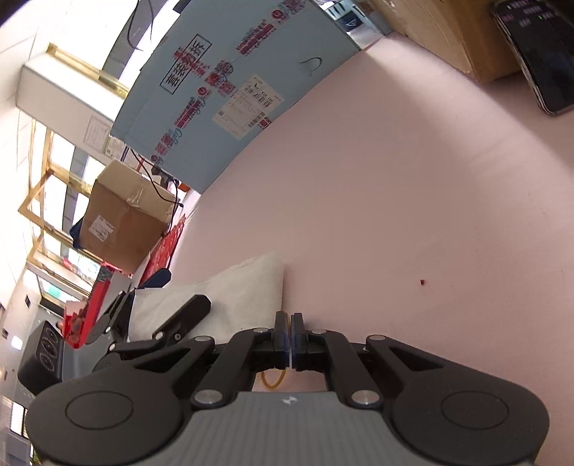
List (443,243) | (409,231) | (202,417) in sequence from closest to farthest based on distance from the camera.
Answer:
(202,417)
(443,243)
(409,231)

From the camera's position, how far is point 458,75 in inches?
6.20

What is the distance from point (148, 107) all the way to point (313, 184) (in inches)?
16.48

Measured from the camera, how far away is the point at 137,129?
46.1 cm

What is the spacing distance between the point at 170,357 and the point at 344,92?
35.4cm

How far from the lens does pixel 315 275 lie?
185 millimetres

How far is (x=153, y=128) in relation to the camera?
462 mm

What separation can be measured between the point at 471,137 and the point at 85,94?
8.213 ft

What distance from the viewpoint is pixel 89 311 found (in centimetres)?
67.6

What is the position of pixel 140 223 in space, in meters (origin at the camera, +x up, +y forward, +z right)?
(0.097, 0.743, -0.459)

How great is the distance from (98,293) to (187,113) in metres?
0.647

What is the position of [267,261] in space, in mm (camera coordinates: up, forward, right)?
(-5, 197, -15)

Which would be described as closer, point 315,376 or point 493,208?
point 493,208

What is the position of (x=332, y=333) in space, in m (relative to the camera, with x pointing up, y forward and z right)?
(-0.032, 0.103, 0.017)

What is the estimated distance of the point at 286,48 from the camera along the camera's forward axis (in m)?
0.348

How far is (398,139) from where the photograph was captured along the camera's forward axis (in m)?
0.184

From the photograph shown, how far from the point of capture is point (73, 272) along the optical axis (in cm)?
348.7

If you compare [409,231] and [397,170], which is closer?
[409,231]

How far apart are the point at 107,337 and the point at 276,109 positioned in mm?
445

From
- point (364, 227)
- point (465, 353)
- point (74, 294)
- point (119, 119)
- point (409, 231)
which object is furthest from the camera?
point (74, 294)

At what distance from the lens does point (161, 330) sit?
0.569ft

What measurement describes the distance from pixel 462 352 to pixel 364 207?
4.67 inches

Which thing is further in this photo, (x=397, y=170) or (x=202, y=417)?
(x=397, y=170)
